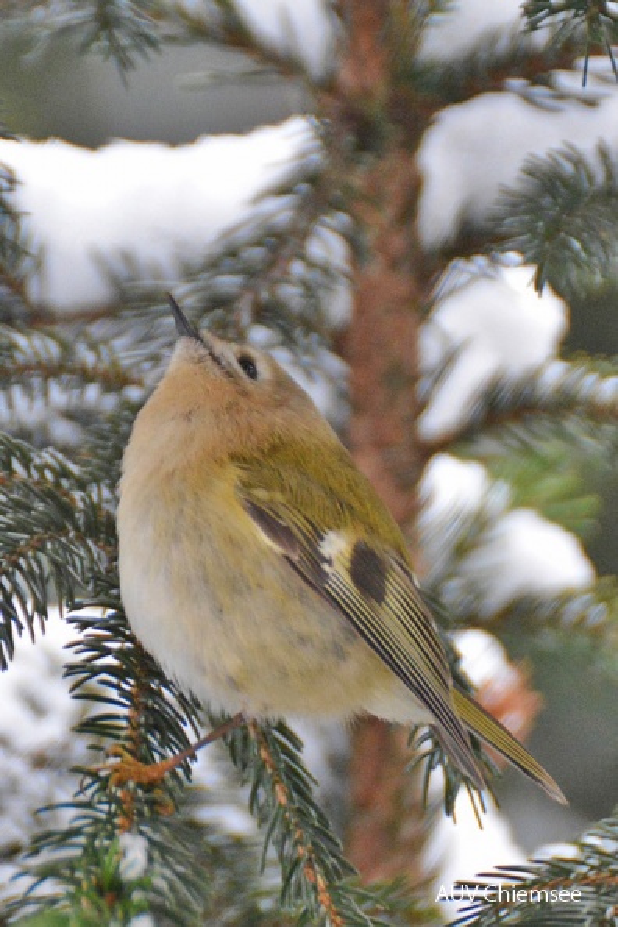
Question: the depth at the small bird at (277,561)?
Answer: 22.9 cm

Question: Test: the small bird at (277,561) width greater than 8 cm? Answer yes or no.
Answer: No

